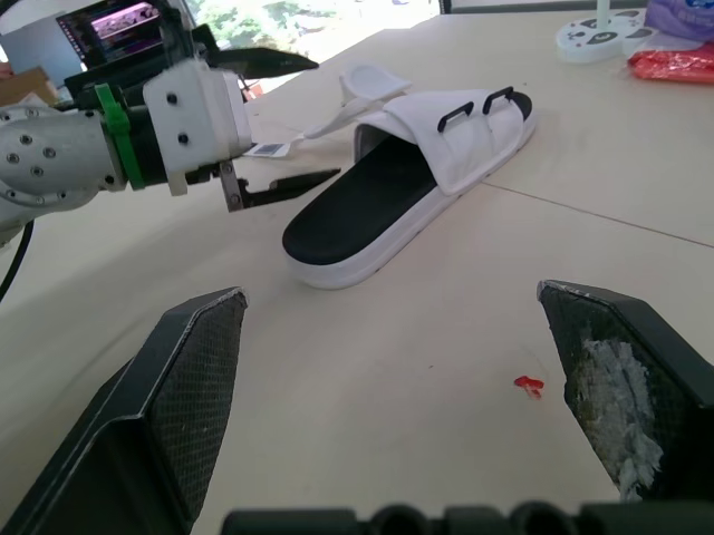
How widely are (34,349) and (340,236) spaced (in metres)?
0.260

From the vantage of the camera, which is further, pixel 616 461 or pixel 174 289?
pixel 174 289

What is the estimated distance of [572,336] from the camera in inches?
3.37

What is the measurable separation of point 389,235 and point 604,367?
0.225 m

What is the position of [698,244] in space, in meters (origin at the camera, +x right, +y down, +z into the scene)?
(0.185, -0.014, 0.236)

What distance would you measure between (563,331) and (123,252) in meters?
0.423

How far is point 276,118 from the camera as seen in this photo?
0.590 m

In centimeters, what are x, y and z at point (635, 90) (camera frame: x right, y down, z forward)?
(24.1, -15.7, 37.9)

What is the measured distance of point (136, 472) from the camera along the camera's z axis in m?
0.060

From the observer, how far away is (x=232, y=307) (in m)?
0.091

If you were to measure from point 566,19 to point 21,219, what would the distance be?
0.630 m

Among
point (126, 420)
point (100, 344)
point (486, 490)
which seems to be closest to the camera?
point (126, 420)

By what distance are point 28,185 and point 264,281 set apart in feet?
0.493

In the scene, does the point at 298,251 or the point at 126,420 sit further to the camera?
the point at 298,251

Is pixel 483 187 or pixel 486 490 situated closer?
pixel 486 490

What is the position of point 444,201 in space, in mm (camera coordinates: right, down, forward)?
(61, -50, 318)

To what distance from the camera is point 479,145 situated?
0.326 metres

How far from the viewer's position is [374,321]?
260mm

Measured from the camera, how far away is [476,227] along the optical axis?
297mm

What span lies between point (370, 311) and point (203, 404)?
0.195 m

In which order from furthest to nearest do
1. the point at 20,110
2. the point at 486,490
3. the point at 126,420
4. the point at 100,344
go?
the point at 100,344, the point at 20,110, the point at 486,490, the point at 126,420

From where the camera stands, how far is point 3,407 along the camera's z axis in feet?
0.979

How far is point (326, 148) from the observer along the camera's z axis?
46.4cm
